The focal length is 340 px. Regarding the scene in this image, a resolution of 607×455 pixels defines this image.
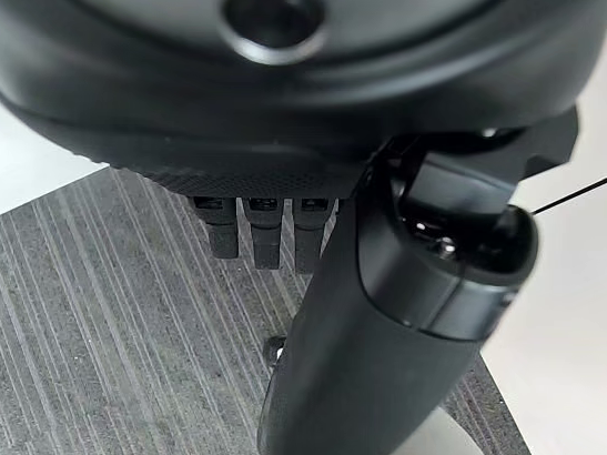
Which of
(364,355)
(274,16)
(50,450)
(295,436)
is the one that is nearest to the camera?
(274,16)

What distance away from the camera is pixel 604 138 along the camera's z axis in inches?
9.35

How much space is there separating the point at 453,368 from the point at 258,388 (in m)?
0.562

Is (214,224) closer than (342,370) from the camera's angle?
No

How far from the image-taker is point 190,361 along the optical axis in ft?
1.861

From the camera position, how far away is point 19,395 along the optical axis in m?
0.563

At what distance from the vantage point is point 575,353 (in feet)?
1.177

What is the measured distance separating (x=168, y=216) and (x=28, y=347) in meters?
0.329

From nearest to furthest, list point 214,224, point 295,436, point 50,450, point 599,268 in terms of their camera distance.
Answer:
point 295,436 → point 214,224 → point 599,268 → point 50,450

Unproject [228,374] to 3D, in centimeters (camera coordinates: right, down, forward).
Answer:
(-13.0, 25.3, 56.5)

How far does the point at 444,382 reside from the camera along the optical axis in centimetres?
6.6

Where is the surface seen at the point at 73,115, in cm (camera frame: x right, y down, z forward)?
(-3.5, -1.7, 5.3)

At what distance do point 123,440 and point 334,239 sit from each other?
0.669 meters

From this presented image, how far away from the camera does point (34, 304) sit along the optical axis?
0.591 m

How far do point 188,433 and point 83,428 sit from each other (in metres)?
0.177

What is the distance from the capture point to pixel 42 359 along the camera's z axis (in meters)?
0.573

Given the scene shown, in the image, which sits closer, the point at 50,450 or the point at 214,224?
the point at 214,224

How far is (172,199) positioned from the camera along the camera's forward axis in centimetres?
62.7

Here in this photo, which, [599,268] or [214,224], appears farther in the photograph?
[599,268]

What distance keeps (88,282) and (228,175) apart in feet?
2.135

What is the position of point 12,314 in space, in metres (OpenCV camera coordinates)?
(-0.515, 0.155, 0.588)

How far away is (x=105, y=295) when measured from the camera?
0.591m
